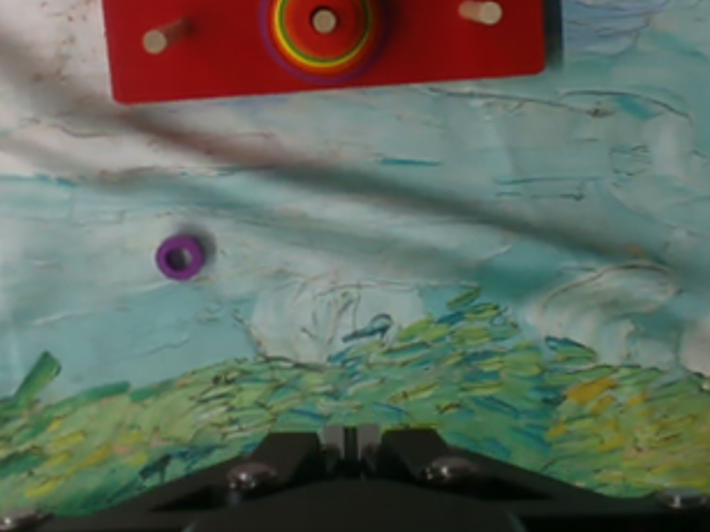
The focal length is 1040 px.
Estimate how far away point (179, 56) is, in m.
0.427
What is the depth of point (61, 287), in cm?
44.8
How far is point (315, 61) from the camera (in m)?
0.394
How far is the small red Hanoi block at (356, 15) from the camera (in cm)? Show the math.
Real size ≈ 17.8 cm
Endpoints: (108, 32), (542, 3)
Size in the image = √((542 - 108)² + (32 - 3)²) = 435 px
Depth = focal length × real size / size in the image = 1040 × 17.8 / 435 = 42.6 cm
